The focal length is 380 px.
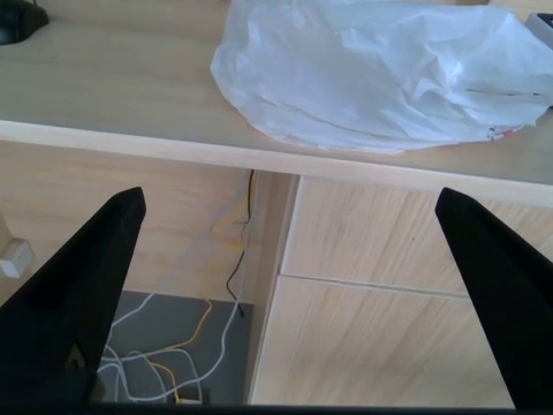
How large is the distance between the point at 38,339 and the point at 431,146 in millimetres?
295

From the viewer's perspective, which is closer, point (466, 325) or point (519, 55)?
point (519, 55)

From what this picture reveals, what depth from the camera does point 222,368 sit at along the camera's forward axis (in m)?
1.065

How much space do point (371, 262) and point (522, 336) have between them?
0.271 m

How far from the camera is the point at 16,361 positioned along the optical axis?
0.063m

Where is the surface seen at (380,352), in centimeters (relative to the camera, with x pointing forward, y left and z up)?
(46.9, -13.0, -18.1)

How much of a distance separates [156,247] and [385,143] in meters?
0.902

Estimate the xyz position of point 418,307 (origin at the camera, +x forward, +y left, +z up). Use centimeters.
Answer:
(40.2, -15.1, -10.6)

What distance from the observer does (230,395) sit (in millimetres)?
1020

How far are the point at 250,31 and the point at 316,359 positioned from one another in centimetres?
39.5

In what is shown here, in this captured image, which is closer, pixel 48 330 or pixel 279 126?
pixel 48 330

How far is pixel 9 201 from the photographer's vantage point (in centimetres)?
95.0

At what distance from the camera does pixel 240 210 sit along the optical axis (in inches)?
37.21

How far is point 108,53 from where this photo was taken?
367 millimetres

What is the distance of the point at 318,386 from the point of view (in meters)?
0.544

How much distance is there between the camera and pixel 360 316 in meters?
0.418

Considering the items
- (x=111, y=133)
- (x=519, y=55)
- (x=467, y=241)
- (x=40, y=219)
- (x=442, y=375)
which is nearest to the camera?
(x=467, y=241)
